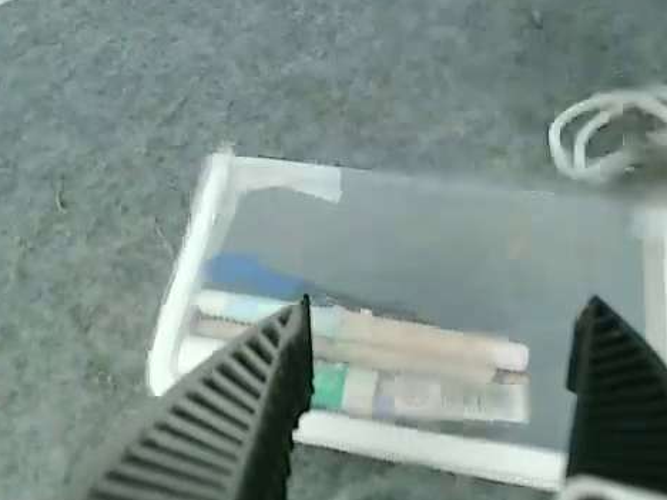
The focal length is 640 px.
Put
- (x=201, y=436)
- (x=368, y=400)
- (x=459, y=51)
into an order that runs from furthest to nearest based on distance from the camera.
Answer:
1. (x=459, y=51)
2. (x=368, y=400)
3. (x=201, y=436)

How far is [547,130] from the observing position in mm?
291

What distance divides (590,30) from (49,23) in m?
0.29

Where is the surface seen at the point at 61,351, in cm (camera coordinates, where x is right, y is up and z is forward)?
(-11.4, -4.2, 28.1)

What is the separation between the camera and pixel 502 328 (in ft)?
0.84

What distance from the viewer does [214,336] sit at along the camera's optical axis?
272mm

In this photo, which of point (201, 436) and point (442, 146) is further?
point (442, 146)

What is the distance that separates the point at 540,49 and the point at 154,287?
215mm

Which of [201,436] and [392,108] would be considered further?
[392,108]

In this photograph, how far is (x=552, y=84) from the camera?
0.986 feet

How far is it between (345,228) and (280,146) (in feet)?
0.18

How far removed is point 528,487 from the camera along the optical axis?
0.760 feet

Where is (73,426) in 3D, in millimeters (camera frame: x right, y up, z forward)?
(-103, -70, 267)

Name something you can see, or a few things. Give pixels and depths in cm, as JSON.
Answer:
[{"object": "pens", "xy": [374, 349], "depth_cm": 25.0}]

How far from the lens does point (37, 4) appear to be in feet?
1.22

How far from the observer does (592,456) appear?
0.08 metres

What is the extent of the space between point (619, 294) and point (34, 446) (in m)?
0.24

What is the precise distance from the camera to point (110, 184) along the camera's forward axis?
0.31 metres
